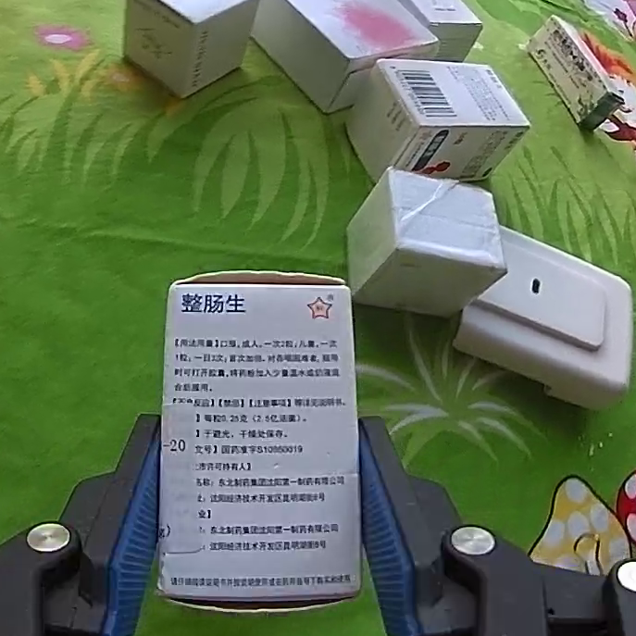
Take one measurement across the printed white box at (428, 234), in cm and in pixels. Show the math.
Real size ≈ 4.9 cm
Edge pixels: (415, 311), (439, 180)
Apparent size = √((439 - 415)² + (311 - 180)²) = 133 px
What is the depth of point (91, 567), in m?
0.073
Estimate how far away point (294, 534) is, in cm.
10.3
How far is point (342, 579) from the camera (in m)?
0.100
